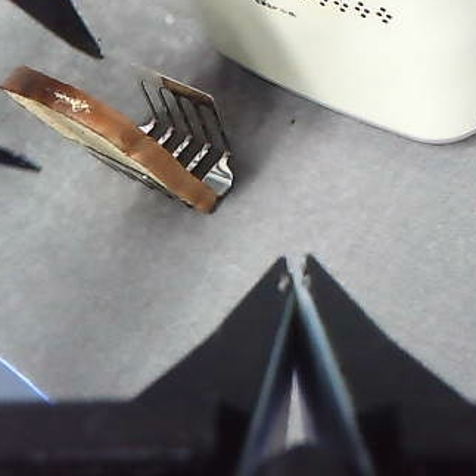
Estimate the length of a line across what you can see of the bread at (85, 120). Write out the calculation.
Real size ≈ 15.7 cm
Edge pixels: (7, 76), (215, 192)
Size in pixels = √((215 − 7)² + (192 − 76)²) = 238 px
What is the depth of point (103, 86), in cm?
57.2
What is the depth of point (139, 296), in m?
0.464
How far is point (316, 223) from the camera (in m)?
0.463
